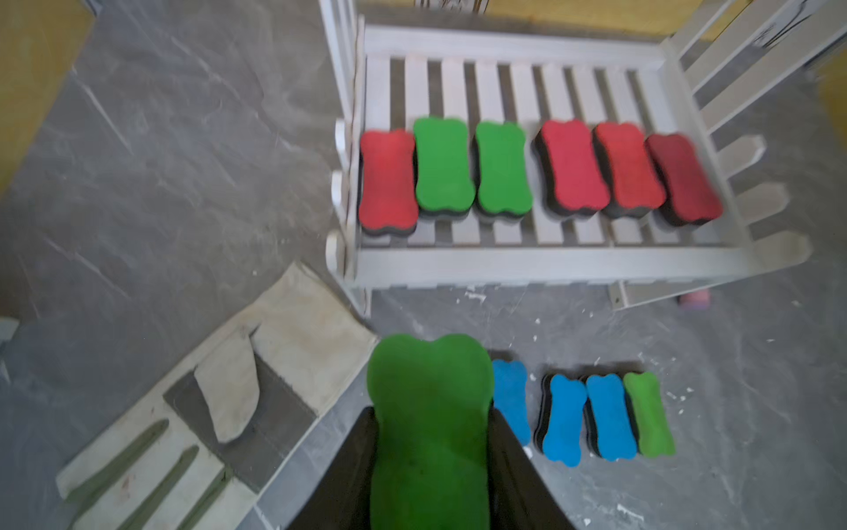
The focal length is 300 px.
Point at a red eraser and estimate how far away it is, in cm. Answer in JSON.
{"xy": [389, 203], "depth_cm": 18.7}
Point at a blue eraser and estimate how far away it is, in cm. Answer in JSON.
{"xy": [613, 437], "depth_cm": 28.2}
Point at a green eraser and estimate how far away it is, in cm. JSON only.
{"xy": [657, 444], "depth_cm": 28.1}
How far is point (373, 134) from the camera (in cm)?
20.3
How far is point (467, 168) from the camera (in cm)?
20.1
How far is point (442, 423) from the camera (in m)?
0.084
